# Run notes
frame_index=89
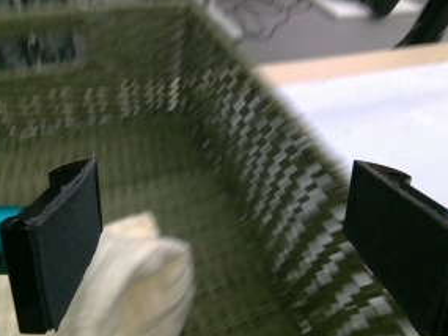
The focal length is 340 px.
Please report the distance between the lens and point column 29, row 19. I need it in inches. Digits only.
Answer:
9.0
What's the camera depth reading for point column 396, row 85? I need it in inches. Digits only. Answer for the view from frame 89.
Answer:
18.5
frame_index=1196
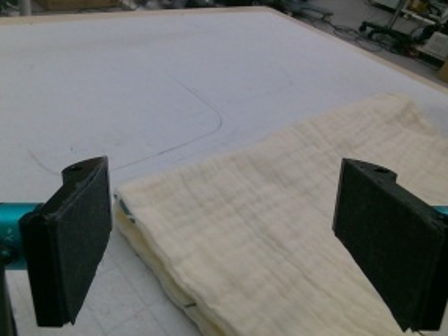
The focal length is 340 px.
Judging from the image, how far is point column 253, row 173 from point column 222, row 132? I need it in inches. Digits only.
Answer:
2.3
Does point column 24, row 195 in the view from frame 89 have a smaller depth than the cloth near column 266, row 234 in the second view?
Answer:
Nope.
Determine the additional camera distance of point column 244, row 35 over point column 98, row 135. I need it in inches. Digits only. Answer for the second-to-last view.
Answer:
63.4
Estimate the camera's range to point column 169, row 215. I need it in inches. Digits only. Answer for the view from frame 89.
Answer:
10.5
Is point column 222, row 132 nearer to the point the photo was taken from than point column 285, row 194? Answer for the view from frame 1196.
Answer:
Nope.
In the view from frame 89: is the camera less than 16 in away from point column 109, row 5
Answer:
Yep.
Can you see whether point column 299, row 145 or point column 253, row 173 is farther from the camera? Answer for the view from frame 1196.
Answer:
point column 299, row 145
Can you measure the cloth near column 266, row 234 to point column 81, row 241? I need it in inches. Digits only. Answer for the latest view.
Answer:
5.0
